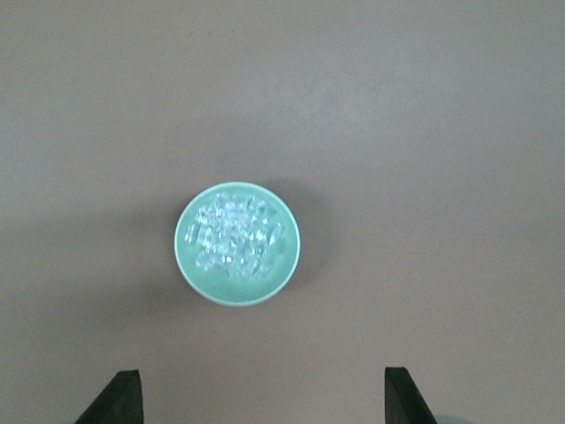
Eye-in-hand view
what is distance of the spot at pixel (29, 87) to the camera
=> Around 0.487 m.
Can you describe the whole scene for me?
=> The camera looks down at a plain greyish-beige surface with a round mint-green bowl a little left of the middle. The bowl holds a pile of clear, glassy-looking pieces and casts soft shadows around it. Two dark gripper fingers poke in at the bottom edge, with a sliver of something pale beside the right one.
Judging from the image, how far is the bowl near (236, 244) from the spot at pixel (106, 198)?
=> Around 0.162 m.
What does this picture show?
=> A small mint-green bowl holding clear, shiny pieces sits on a plain greyish-beige surface, seen from above.
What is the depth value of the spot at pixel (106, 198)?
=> Around 0.506 m.
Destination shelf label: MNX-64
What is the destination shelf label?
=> MNX-64
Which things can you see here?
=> A mint-green bowl, clear shiny pieces, two dark gripper fingertips, and a bit of a pale object at the bottom edge.
